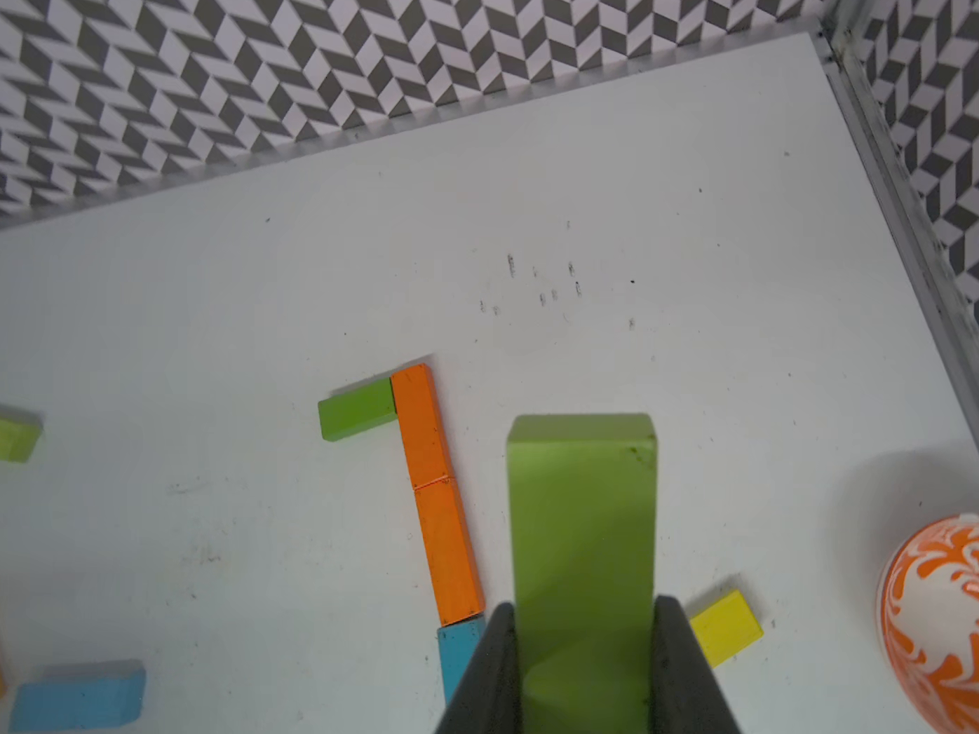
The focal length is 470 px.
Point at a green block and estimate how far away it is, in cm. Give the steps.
Pixel: (582, 521)
Opposite edges: (515, 588), (653, 588)
Size in pixels = 653 - 515 = 138 px
Physical size: about 2.2 cm
Depth = focal length * physical size / size in pixels = 470 * 2.2 / 138 = 7.5 cm
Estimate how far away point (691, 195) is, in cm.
41.3
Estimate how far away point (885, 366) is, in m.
0.357
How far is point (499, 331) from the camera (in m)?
0.388
